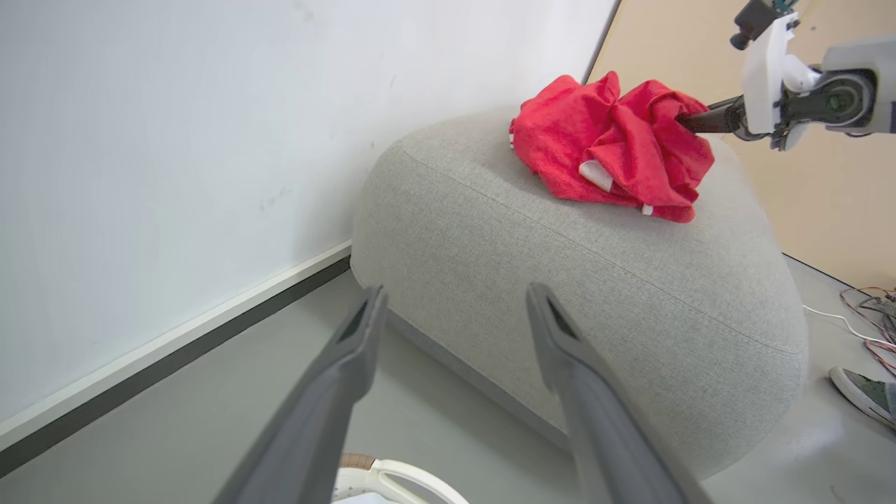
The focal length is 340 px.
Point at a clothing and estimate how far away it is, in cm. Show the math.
Location: (609, 146)
Edges: (512, 120), (714, 160)
Apparent span = sqrt((714 - 512)^2 + (160 - 120)^2) = 206 px
True span ≈ 22.3 cm
Depth = focal length * true span / apparent span = 340 * 22.3 / 206 = 36.8 cm
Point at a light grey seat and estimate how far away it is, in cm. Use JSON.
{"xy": [595, 280], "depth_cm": 34.2}
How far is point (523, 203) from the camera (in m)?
0.376
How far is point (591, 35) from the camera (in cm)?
119.7
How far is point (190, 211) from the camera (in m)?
0.380
